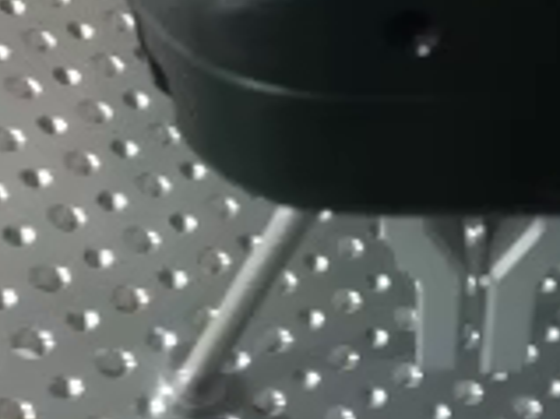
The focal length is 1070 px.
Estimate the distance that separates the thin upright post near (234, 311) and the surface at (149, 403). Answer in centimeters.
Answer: Close to 3.9 centimeters.
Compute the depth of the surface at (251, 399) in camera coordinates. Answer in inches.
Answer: Its depth is about 10.9 inches.
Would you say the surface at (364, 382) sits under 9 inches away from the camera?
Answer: Nope.
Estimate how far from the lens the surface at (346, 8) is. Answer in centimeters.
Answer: 7.7 centimeters, roughly.
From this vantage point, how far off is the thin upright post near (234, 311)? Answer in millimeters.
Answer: Looks like 244 millimeters.
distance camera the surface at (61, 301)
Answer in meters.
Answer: Looks like 0.274 meters.
